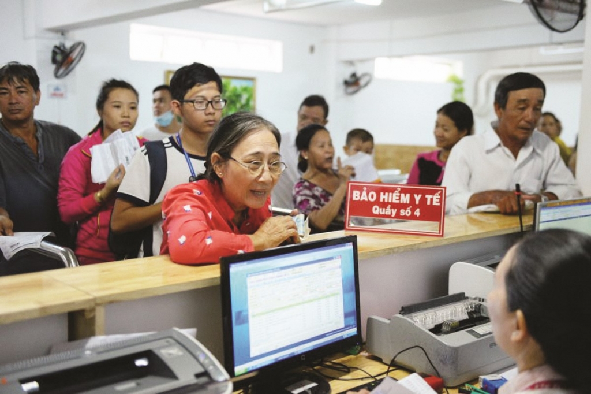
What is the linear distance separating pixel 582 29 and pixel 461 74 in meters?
5.14

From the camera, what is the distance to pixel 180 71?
2352mm

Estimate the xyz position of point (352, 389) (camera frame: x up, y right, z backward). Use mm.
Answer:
(-540, 161, -1706)

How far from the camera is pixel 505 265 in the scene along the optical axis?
1157mm

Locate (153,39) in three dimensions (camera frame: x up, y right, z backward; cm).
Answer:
(201, -182, -774)

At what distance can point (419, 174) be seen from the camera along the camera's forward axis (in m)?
4.08

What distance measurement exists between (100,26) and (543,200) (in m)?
5.85

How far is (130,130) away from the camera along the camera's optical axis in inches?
125

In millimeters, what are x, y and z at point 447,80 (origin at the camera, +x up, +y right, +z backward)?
(2354, 3063, -12219)

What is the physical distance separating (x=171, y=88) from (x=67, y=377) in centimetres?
146

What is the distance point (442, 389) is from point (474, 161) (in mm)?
1433

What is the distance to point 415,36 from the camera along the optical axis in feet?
29.1

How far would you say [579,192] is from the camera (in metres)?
2.99

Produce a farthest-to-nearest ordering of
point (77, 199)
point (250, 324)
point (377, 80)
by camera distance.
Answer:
point (377, 80), point (77, 199), point (250, 324)

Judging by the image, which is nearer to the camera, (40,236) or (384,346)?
(384,346)

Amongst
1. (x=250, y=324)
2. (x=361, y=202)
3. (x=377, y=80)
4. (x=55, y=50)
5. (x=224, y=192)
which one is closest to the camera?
(x=250, y=324)

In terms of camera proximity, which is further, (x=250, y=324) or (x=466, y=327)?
(x=466, y=327)

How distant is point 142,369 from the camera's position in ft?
4.03

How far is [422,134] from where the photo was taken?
1195 cm

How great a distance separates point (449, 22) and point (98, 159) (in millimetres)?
6856

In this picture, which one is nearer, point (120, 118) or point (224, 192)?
point (224, 192)

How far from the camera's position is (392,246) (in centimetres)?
206

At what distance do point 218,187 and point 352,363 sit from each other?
70 cm
